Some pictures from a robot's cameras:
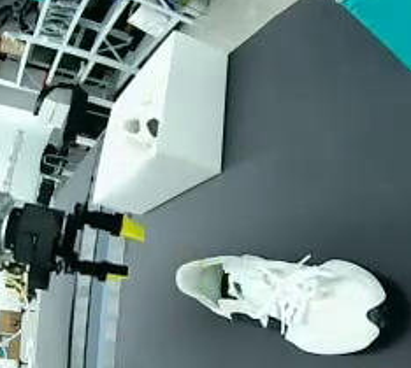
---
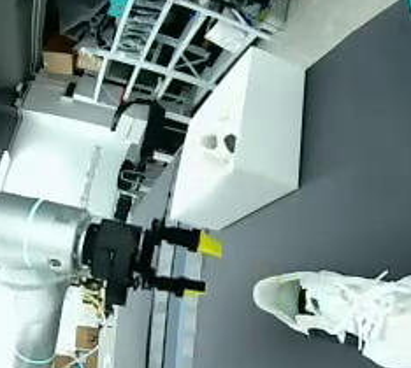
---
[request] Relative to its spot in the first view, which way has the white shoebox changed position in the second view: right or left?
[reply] right
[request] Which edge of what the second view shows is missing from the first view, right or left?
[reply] left
